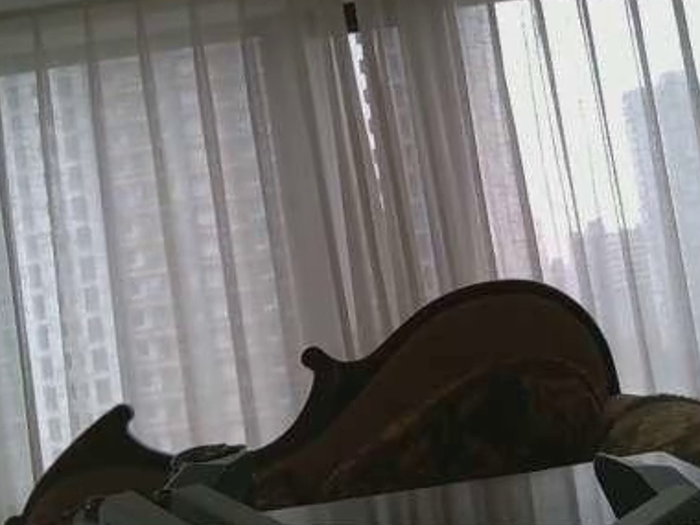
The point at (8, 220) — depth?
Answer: Along the camera's viewing axis, the point at (8, 220) is 265.2 cm out.
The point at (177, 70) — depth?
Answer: Along the camera's viewing axis, the point at (177, 70) is 268.7 cm out.
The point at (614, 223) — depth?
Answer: Along the camera's viewing axis, the point at (614, 223) is 254.7 cm out.
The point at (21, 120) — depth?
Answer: Along the camera's viewing axis, the point at (21, 120) is 269.6 cm out.
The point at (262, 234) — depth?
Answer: Along the camera's viewing axis, the point at (262, 234) is 260.4 cm out.
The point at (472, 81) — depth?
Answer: Along the camera's viewing axis, the point at (472, 81) is 264.8 cm out.
